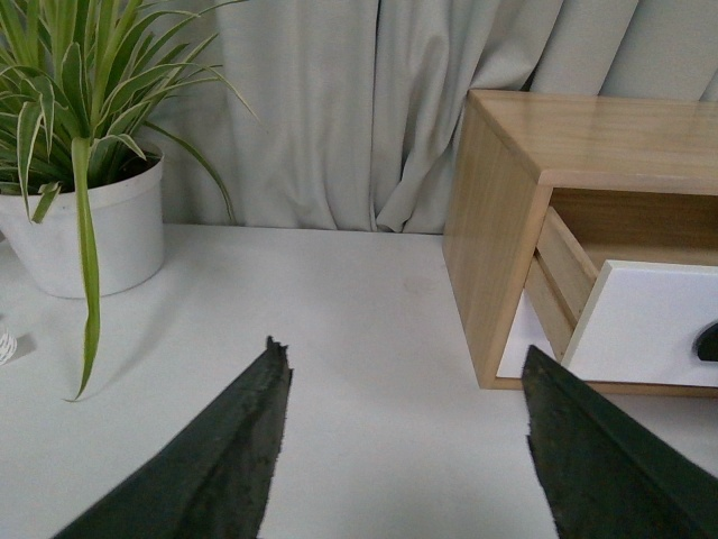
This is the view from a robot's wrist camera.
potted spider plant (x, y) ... <80, 212>
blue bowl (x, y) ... Can't see any blue bowl
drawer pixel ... <655, 326>
